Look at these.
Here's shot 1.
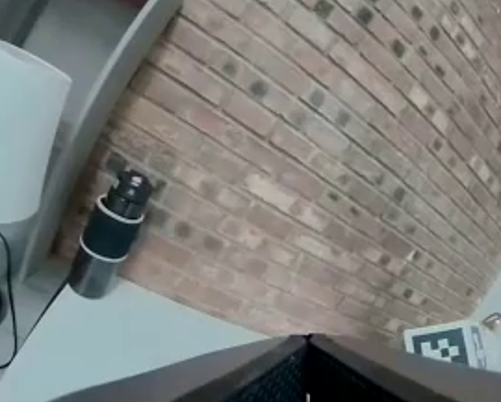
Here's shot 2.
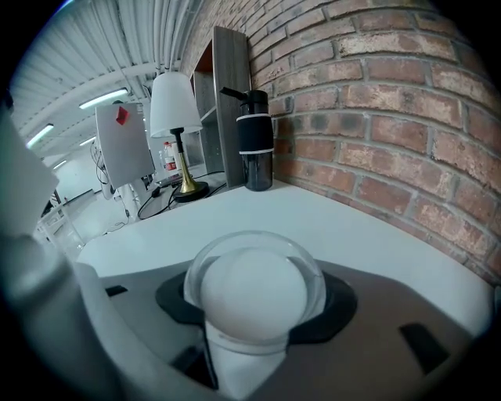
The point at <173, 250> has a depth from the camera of 159 mm.
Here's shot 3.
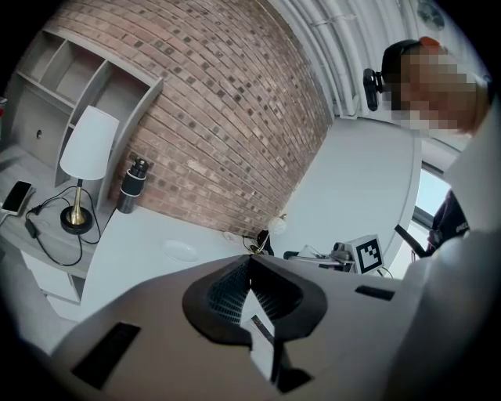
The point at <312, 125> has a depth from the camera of 1050 mm.
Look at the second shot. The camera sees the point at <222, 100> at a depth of 298 mm.
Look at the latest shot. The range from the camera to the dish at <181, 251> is 466 mm.
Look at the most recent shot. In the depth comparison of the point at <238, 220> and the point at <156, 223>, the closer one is the point at <156, 223>.
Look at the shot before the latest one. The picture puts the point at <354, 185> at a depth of 203 mm.
